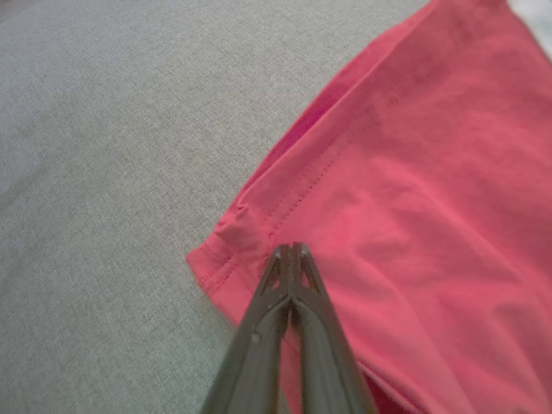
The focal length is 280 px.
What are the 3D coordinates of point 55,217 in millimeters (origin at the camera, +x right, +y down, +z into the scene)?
(-136, 7, 177)

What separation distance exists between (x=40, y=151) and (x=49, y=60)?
11.1 cm

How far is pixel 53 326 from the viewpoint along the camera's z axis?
0.14 metres

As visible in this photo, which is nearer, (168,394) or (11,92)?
(168,394)

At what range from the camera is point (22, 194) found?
0.632ft

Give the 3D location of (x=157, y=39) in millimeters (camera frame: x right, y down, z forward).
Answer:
(-98, -139, 247)

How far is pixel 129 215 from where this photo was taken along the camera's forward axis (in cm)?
16.5

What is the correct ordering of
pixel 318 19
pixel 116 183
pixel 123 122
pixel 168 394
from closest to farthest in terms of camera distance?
pixel 168 394
pixel 116 183
pixel 123 122
pixel 318 19

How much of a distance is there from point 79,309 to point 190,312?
6.3 cm

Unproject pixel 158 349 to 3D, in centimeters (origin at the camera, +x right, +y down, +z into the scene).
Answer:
(-5.4, 6.6, 12.8)

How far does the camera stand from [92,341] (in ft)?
0.45

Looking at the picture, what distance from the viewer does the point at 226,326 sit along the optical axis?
124mm

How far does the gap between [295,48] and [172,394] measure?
0.756 feet

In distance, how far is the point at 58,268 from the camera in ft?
0.53

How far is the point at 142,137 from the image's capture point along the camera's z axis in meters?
0.19

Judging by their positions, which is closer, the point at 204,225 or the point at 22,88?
the point at 204,225

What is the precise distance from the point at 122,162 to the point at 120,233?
5.1cm

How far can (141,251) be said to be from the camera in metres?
0.15

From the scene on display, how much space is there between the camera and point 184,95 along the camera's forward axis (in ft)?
0.67

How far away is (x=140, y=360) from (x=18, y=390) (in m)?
0.07

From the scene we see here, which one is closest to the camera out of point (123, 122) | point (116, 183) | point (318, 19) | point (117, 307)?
point (117, 307)

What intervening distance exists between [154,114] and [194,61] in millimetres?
57

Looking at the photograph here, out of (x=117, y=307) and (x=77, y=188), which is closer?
(x=117, y=307)
